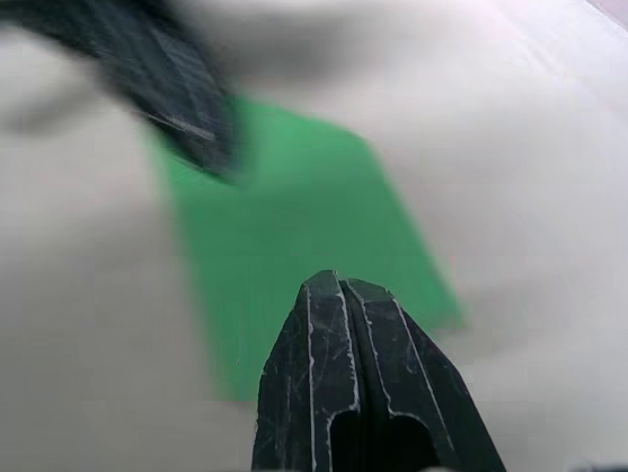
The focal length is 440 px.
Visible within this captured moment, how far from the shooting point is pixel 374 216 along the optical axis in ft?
0.45

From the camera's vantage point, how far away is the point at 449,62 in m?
0.17

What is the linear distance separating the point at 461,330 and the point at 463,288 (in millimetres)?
13

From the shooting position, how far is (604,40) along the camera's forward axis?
19.4 cm

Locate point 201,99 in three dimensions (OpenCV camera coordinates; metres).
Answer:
(-0.035, -0.042, 0.135)

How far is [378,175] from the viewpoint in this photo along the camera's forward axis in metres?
0.15

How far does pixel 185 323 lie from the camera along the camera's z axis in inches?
4.60

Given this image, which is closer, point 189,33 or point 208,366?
point 208,366

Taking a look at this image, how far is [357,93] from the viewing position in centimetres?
16.1

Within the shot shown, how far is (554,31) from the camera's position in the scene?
19.3cm

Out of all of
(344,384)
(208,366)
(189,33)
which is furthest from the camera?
(189,33)

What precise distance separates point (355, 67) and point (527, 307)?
0.10 meters

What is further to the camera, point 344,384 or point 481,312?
point 481,312

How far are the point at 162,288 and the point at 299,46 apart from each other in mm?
106

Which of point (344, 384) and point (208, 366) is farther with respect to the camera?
point (208, 366)

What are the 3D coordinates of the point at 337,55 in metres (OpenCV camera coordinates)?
(0.009, -0.069, 0.169)

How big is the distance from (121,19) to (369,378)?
12.6cm

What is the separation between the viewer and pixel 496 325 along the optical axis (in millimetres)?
120

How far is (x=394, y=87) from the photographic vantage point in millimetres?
164

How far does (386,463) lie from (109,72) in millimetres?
128

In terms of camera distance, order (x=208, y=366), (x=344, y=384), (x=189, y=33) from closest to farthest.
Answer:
(x=344, y=384)
(x=208, y=366)
(x=189, y=33)

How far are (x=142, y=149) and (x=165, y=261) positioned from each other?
0.04m

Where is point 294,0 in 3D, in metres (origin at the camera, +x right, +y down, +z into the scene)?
(-0.008, -0.099, 0.184)
